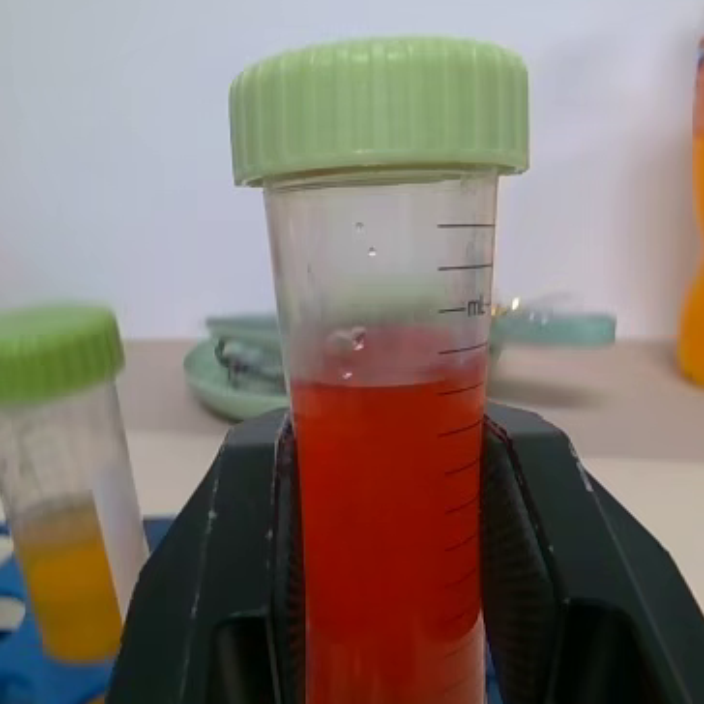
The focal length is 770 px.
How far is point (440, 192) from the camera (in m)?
0.077
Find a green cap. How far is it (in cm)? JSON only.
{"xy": [374, 103], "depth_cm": 7.1}
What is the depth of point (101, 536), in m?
0.159
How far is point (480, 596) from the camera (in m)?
0.096
